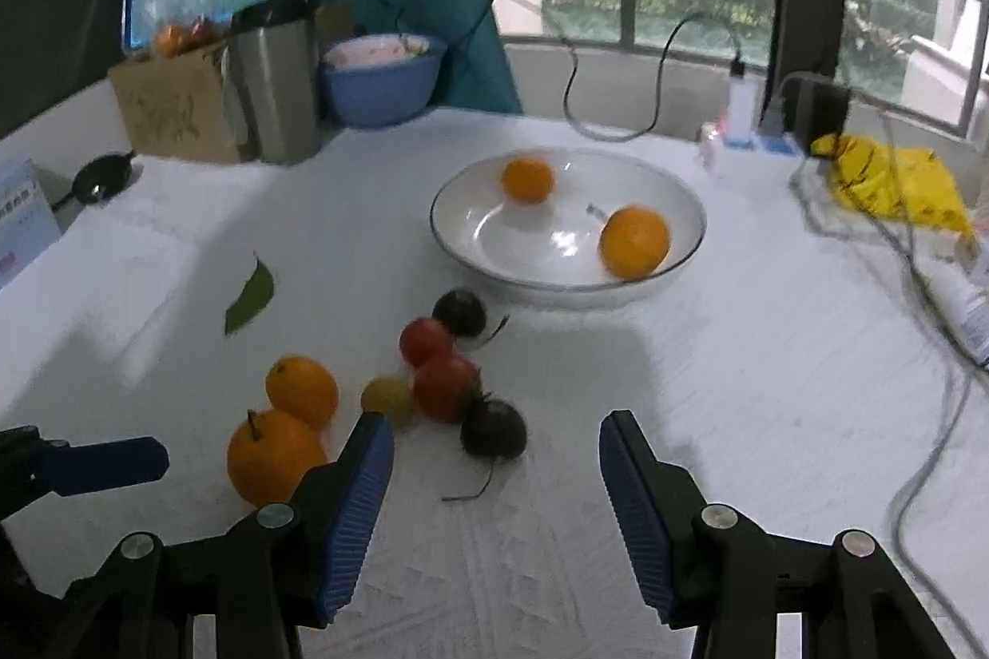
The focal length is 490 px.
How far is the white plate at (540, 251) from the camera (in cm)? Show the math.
True size ≈ 17.1 cm
Opposite edges: (430, 223), (704, 231)
Size in pixels = sqrt((704 - 430)^2 + (231 - 223)^2) = 274 px
Depth = focal length * true size / size in pixels = 490 * 17.1 / 274 = 30.6 cm
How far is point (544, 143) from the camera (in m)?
0.46
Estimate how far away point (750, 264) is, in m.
0.30
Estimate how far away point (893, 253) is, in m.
0.29
